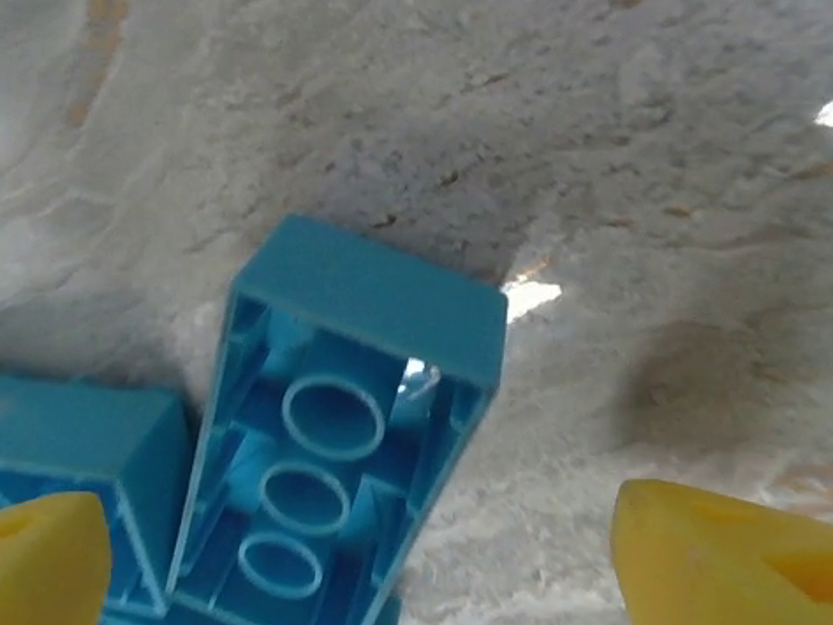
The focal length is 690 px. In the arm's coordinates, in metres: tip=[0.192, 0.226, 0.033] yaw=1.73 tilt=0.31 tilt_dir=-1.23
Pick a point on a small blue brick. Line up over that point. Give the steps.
Small blue brick: at (360, 354)
Going straight down, the gripper lands at: (360, 519)
Gap right in the picture ~ 0.000 m
Gap up in the picture ~ 0.026 m
Picture right, in the arm's axes = (cos(yaw), sin(yaw)) = (cos(1.73), sin(1.73)) = (-0.159, 0.987)
Picture up, in the arm's axes = (-sin(yaw), cos(yaw)) = (-0.987, -0.159)
Move = gap right * picture right + gap up * picture up = 0.000 * (-0.159, 0.987) + 0.026 * (-0.987, -0.159) = (-0.026, -0.004) m
New position = tip + move = (0.192, 0.226) + (-0.026, -0.004) = (0.166, 0.222) m
Distance to move = sqrt((-0.026)**2 + (-0.004)**2) = 0.026 m
Lined up before the move (within 0.02 m)? 0.026 >= 0.02, so no
